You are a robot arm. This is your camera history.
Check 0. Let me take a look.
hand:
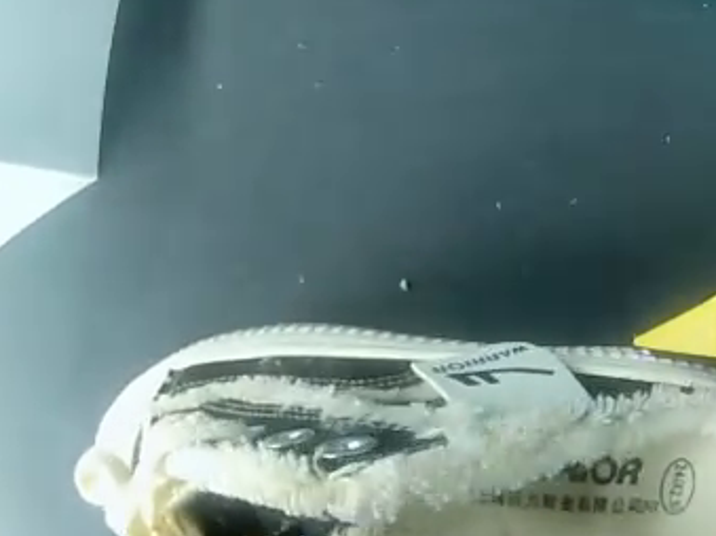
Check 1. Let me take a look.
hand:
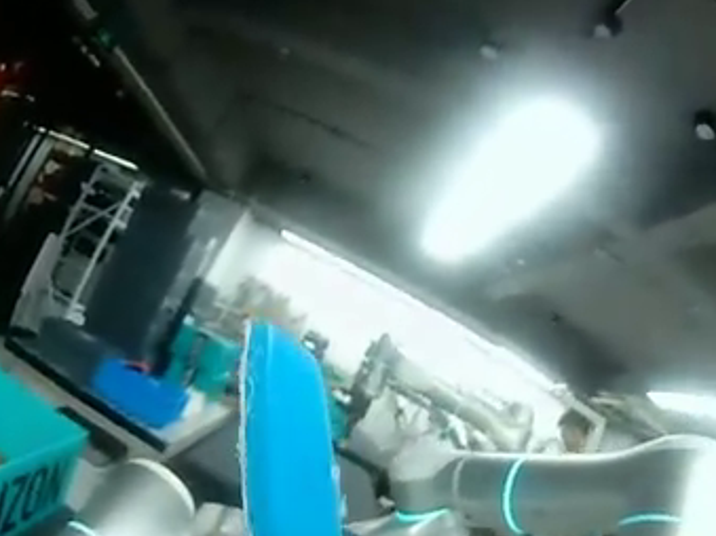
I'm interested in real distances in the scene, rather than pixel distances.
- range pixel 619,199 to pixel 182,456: 98.3 in
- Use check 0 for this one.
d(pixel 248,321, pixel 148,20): 8.9 in
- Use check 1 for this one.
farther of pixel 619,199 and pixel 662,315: pixel 662,315
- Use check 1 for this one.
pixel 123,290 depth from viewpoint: 75.6 in
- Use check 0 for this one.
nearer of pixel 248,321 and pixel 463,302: pixel 463,302
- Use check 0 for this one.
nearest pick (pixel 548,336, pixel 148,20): pixel 548,336
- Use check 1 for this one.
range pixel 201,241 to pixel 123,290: 18.1 in
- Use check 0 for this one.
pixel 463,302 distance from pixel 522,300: 0.8 in
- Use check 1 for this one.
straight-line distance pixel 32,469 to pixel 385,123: 109.7 in
